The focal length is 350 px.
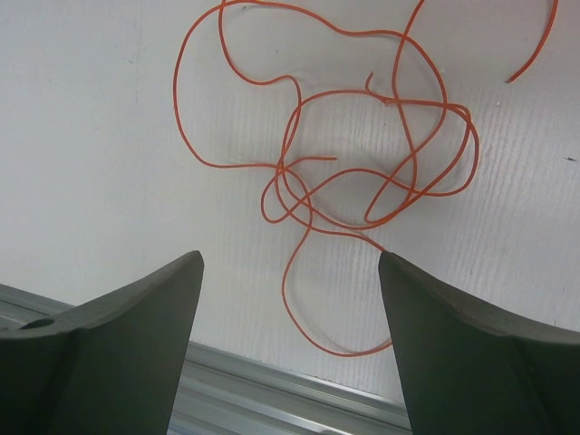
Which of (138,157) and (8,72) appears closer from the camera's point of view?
(138,157)

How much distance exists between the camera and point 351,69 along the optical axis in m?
0.223

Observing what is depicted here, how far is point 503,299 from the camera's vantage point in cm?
22.2

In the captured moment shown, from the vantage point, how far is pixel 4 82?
32.0 cm

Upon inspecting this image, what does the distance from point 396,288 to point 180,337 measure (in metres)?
0.078

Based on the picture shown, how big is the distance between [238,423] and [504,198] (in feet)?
0.903

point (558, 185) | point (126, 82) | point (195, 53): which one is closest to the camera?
point (558, 185)

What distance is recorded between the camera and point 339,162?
237mm

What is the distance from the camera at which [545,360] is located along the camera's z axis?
52mm

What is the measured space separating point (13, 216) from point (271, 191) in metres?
0.282

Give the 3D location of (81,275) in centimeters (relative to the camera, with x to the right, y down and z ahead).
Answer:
(-20.4, 5.9, 33.7)

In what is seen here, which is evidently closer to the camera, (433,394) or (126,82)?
(433,394)

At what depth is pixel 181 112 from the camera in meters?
0.267

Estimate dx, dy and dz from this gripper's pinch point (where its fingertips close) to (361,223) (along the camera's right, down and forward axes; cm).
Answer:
(4.8, -1.2, 9.1)

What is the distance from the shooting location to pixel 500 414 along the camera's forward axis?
2.63 inches

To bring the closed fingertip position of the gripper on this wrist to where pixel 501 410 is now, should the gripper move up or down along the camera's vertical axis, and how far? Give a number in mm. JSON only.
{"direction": "down", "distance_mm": 20}

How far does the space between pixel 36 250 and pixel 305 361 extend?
0.944ft

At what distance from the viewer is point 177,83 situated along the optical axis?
26.4cm

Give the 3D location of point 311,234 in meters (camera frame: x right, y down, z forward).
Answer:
(0.013, 0.014, 0.255)

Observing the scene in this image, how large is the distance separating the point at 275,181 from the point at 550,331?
18.8 centimetres

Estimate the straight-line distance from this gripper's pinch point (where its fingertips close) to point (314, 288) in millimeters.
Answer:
121

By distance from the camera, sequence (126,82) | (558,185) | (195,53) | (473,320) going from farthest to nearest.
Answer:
(126,82), (195,53), (558,185), (473,320)

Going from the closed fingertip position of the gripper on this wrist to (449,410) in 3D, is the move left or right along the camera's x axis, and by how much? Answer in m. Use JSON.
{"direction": "right", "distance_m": 0.039}

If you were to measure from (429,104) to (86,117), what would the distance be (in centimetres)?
27.0

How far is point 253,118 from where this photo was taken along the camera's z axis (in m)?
0.250

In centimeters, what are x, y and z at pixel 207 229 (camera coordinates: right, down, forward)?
(-6.7, 1.2, 28.2)

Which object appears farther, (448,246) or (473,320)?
(448,246)
